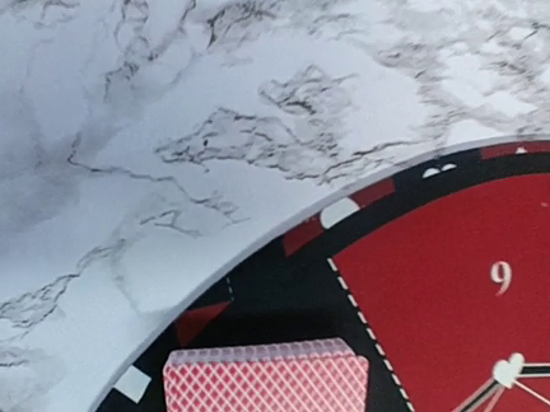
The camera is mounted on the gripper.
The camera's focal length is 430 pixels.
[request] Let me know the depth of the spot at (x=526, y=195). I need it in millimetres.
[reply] Maybe 160 mm.
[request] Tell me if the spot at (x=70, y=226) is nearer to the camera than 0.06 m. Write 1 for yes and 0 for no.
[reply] 0
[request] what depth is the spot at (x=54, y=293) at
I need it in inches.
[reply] Maybe 5.4 in.
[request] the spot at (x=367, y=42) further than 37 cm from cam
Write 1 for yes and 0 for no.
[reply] 0
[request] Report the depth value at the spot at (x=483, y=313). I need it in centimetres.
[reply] The spot at (x=483, y=313) sits about 15.7 cm away.
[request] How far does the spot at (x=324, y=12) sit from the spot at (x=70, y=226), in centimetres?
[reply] About 12.1 cm.
